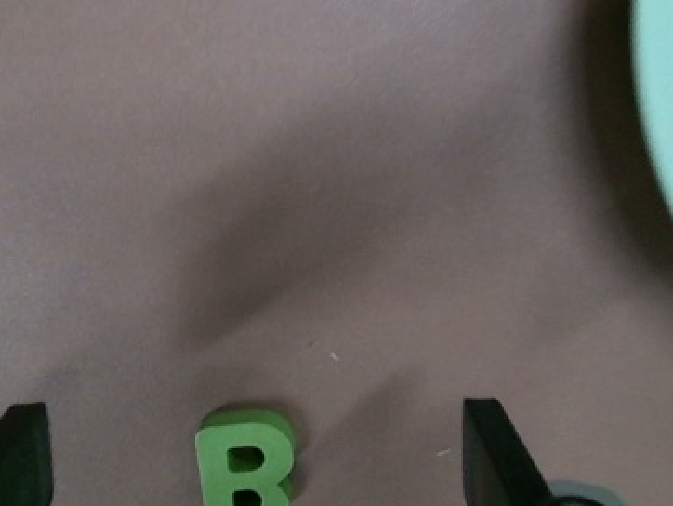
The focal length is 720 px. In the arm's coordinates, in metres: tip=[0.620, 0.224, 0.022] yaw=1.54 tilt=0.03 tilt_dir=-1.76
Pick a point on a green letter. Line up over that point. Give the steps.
Green letter: pixel (244, 447)
Where the gripper would land: (264, 369)
Offset right in the image ~ -0.005 m
Offset up in the image ~ -0.022 m
Image right, in the arm's axes = (cos(yaw), sin(yaw)) = (cos(1.54), sin(1.54)) = (0.031, 1.000)
Image up, in the arm's axes = (-sin(yaw), cos(yaw)) = (-1.000, 0.031)
Move = offset right * image right + offset up * image up = -0.005 * (0.031, 1.000) + (-0.022) * (-1.000, 0.031) = (0.022, -0.006) m
Goal = tip + move = (0.620, 0.224) + (0.022, -0.006) = (0.642, 0.218) m
Length of the move = sqrt(0.022**2 + (-0.006)**2) = 0.023 m
Lined up to begin with (within 0.02 m)? 0.023 >= 0.02, so no
